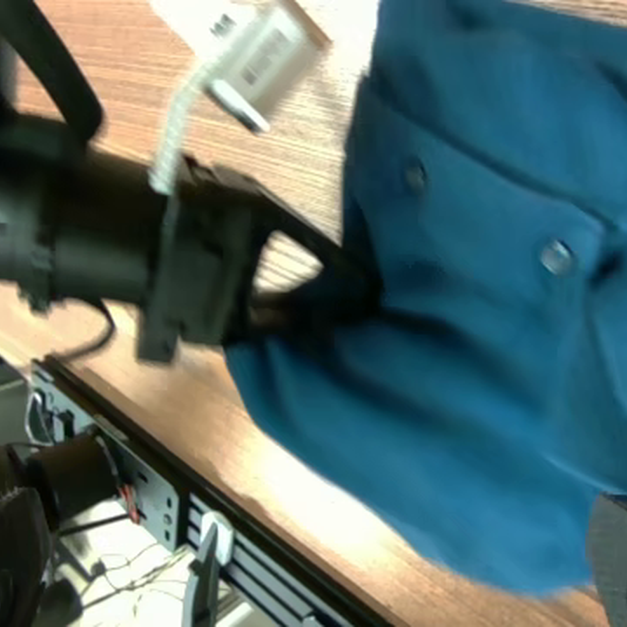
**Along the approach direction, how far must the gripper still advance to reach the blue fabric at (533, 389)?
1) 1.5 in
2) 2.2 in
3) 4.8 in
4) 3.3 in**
3)

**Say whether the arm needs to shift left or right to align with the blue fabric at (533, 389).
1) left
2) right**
2)

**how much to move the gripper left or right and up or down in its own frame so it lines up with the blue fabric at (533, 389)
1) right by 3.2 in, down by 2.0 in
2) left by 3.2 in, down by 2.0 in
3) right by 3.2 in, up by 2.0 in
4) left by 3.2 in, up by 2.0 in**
1)

